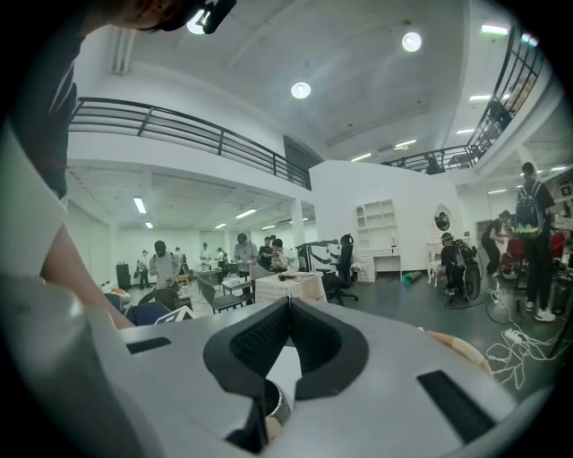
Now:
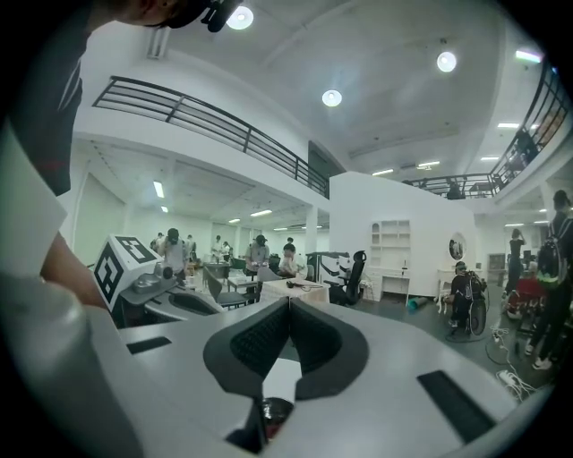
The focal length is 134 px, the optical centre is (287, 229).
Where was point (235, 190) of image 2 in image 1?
[216, 194]
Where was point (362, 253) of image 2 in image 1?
[348, 237]
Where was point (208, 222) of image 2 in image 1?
[194, 231]
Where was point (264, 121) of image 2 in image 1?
[236, 121]
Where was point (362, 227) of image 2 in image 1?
[346, 213]
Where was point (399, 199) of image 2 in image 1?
[379, 180]
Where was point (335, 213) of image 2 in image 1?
[319, 203]
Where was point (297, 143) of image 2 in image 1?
[272, 139]
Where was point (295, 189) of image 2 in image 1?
[275, 184]
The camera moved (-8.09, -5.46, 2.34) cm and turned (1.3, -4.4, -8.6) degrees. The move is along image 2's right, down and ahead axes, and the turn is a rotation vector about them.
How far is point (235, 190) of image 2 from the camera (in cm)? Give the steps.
In image 1: (216, 194)
Lens distortion: too large to triangulate
Depth ~ 382.8 cm
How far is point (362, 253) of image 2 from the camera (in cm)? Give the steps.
In image 1: (348, 237)
Lens distortion: too large to triangulate
Depth ~ 212.4 cm
